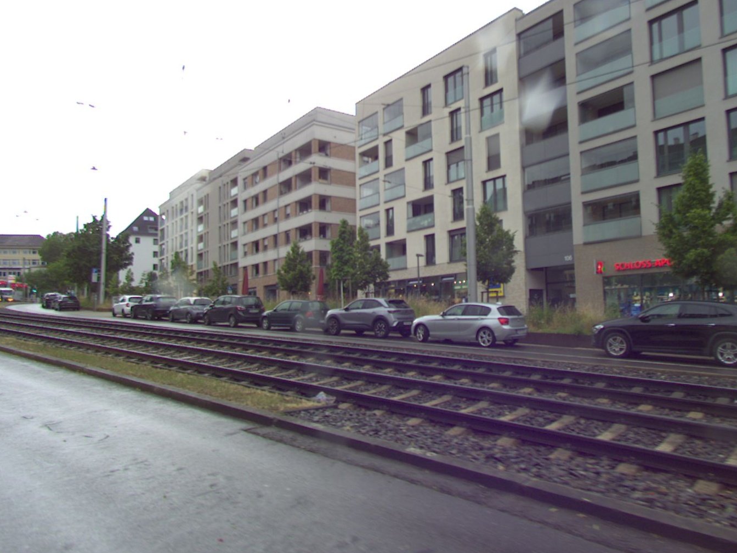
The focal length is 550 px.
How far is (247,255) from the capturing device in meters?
72.0

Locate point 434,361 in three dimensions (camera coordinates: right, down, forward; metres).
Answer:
(1.53, 1.90, 12.59)

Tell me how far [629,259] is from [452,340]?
578 inches

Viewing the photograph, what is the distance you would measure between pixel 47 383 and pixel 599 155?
3066cm

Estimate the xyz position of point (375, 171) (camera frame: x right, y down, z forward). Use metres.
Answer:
(0.71, -8.85, 47.69)

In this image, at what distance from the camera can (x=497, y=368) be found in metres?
11.5

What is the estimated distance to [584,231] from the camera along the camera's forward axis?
30.3m

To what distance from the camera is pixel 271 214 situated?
2601 inches

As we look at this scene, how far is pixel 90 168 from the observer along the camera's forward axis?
122 ft

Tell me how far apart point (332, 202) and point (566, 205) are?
102 ft

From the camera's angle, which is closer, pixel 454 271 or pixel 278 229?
pixel 454 271

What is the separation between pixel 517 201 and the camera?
34.4m

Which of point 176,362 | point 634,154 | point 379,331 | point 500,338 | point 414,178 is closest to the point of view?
point 176,362

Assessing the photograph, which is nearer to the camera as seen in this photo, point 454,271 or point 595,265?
point 595,265

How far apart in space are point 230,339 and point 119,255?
43.7m

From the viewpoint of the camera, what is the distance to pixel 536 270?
1357 inches

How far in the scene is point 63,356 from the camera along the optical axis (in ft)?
39.6

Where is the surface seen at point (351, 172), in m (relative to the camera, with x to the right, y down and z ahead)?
(-1.77, -11.08, 60.04)

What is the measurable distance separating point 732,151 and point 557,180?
43.9 feet

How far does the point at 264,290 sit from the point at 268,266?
320 centimetres

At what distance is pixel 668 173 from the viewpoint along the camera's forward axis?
26592mm

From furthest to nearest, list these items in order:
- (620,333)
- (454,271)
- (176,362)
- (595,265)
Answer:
(454,271)
(595,265)
(620,333)
(176,362)
